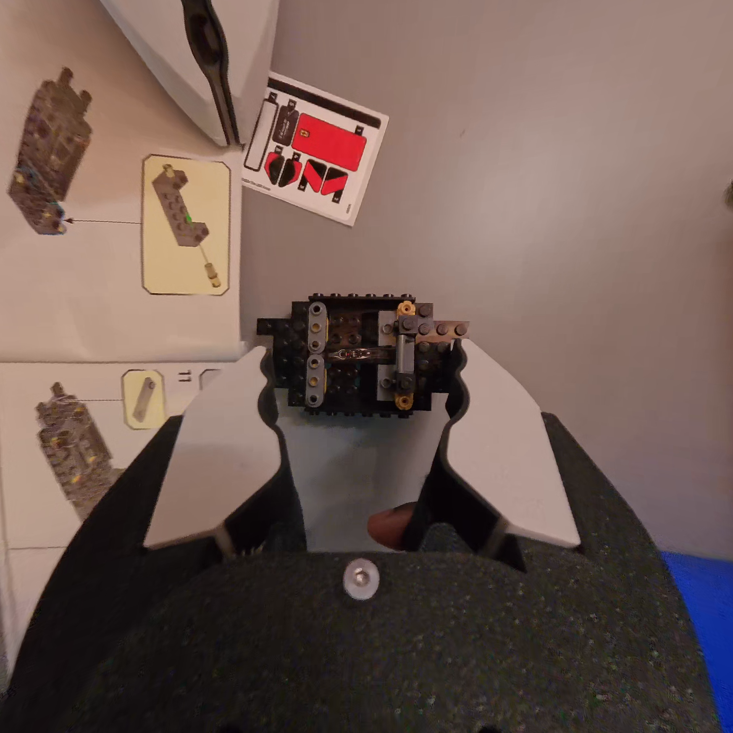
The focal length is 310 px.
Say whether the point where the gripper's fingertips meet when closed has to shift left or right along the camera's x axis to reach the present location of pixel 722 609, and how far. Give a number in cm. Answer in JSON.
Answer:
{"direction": "right", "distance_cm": 14.1}

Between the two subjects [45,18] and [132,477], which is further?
[45,18]

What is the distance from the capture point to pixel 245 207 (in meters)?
0.148

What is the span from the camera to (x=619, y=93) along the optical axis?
147 mm

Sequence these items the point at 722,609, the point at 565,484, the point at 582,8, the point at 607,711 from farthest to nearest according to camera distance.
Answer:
1. the point at 582,8
2. the point at 722,609
3. the point at 565,484
4. the point at 607,711

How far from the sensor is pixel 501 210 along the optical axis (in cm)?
15.1

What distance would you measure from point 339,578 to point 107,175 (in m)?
0.195

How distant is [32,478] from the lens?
0.507 feet

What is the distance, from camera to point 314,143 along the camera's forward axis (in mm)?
147

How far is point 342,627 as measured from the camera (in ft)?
0.146

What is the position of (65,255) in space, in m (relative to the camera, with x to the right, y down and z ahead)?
(-0.143, -0.053, 0.146)

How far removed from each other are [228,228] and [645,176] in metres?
0.205

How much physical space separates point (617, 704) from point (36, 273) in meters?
0.233

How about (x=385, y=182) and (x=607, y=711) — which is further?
(x=385, y=182)

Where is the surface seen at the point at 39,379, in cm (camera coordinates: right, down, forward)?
(-16.0, 0.6, 15.0)

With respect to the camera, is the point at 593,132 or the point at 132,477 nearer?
the point at 132,477

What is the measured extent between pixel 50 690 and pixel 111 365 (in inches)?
5.64

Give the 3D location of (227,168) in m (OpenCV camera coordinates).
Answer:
(-0.066, -0.094, 0.147)

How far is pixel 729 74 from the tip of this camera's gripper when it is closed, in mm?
218

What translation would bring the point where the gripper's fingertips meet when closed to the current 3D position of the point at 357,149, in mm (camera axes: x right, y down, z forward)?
(-3, -94, 3)

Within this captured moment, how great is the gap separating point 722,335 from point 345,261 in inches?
7.72

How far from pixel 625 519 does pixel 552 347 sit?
11.2 centimetres

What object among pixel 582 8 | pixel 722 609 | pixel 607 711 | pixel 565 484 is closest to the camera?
pixel 607 711

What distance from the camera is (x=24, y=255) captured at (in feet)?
0.476

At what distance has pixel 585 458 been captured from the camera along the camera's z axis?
0.074m

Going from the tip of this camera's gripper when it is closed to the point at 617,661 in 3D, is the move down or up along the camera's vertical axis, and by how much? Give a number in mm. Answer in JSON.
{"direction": "down", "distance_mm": 51}

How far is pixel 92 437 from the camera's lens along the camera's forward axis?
0.154m
